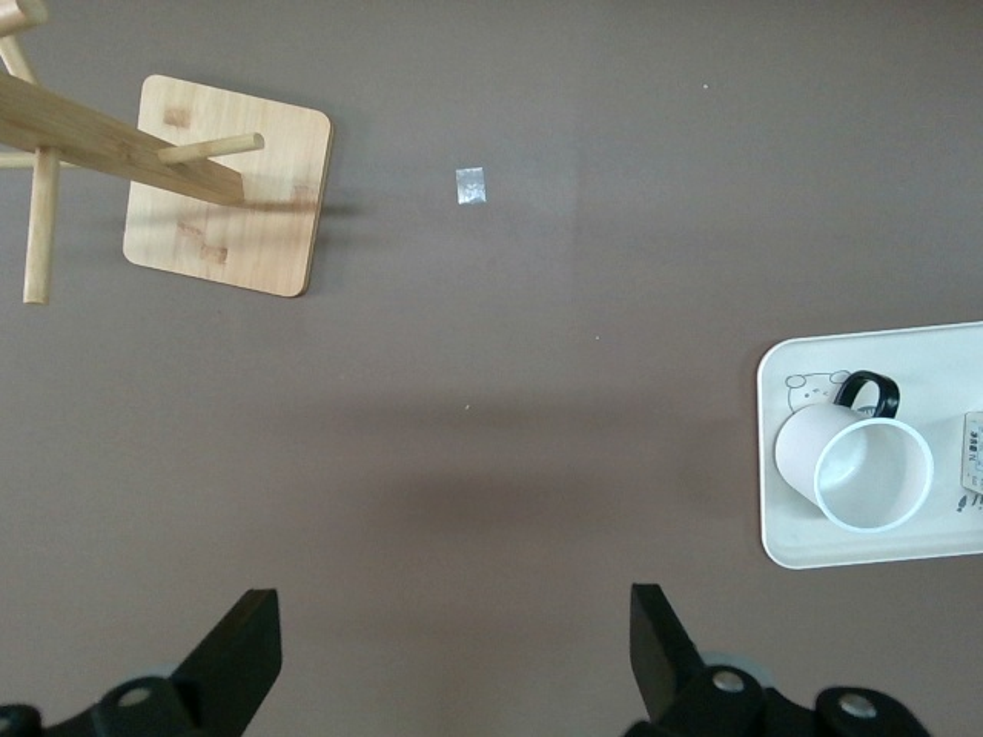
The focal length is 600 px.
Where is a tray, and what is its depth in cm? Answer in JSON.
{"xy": [771, 461], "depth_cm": 54.8}
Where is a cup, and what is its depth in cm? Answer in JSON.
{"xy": [856, 465], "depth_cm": 55.2}
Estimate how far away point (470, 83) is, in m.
0.501
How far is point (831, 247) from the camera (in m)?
0.521
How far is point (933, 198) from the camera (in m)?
0.516
